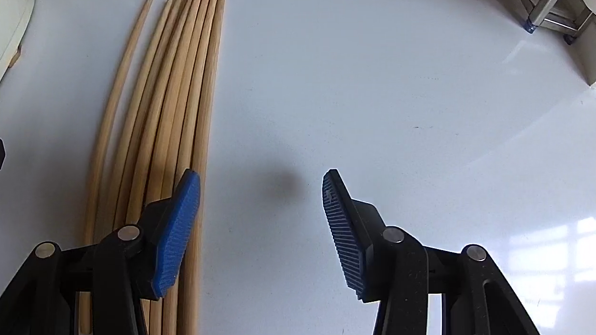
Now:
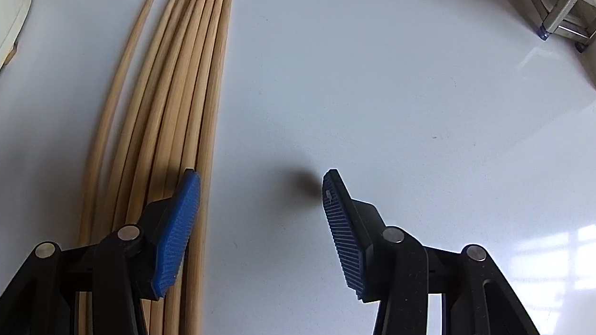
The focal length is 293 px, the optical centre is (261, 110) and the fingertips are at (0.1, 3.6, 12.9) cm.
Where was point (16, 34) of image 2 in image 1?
[20, 37]
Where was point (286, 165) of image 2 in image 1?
[282, 163]
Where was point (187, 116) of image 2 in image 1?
[183, 114]
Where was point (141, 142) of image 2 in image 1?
[140, 142]
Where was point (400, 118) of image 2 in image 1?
[391, 116]
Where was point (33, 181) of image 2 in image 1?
[36, 182]
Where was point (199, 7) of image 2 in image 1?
[194, 9]
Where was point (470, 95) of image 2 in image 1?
[459, 91]
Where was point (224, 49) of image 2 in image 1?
[218, 48]
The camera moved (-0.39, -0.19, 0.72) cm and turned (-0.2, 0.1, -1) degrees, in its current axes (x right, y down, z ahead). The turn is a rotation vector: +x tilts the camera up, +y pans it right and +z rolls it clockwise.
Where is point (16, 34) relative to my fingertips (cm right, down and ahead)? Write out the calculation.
In image 1: (20, 37)
Lens distortion: too large to triangulate
Depth by eye ≈ 18.8 cm
Right of the camera ≈ -22.0 cm
Down from the camera ≈ -6.9 cm
Offset = (right, down, depth) - fingertips = (-22.0, -6.9, 18.8) - (0.1, 3.6, 12.9) = (-22.1, -10.5, 5.9) cm
If I closed now, would that point be between the fingertips? no
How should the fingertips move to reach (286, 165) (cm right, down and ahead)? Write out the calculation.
In image 1: (282, 163)
Lens distortion: small
Without the rotation = (282, 163) rotated by (0.2, -0.1, 1) degrees = (281, 162)
Parallax in x = 281 - 286 = -5 px, too small to triangulate
Depth by eye ≈ 13.2 cm
Right of the camera = (x - centre x) × depth / focal length = (286 - 261) × 13.2 / 293 = 1.1 cm
Down from the camera = (y - centre y) × depth / focal length = (165 - 110) × 13.2 / 293 = 2.5 cm
Offset = (right, down, depth) - fingertips = (1.1, 2.5, 13.2) - (0.1, 3.6, 12.9) = (1.0, -1.1, 0.3) cm
If I closed now, would that point be between the fingertips? maybe
